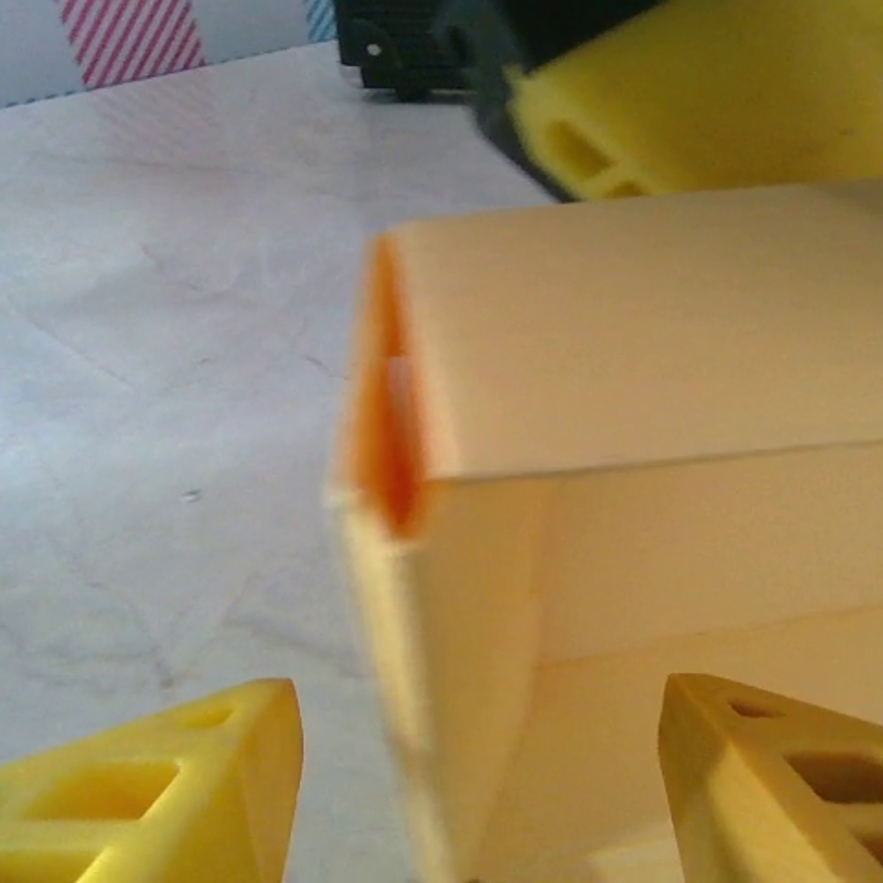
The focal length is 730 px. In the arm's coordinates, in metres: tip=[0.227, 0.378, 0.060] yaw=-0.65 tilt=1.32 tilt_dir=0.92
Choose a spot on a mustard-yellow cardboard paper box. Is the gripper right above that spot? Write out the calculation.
Mustard-yellow cardboard paper box: pixel (740, 433)
Spot straight below the gripper: (479, 716)
Gap right in the picture ≈ 0.021 m
Gap up in the picture ≈ -0.004 m
Picture right, in the arm's axes = (cos(yaw), sin(yaw)) = (cos(-0.65), sin(-0.65)) = (0.796, -0.605)
Picture up, in the arm's axes = (-sin(yaw), cos(yaw)) = (0.605, 0.796)
Move = gap right × picture right + gap up × picture up = 0.021 × (0.796, -0.605) + (-0.004) × (0.605, 0.796) = (0.014, -0.016) m
Target = tip + move = (0.227, 0.378) + (0.014, -0.016) = (0.241, 0.362) m
Length of the move = √(0.014² + (-0.016)²) = 0.021 m
Lined up (within 0.02 m)? 0.021 ≥ 0.02, so no
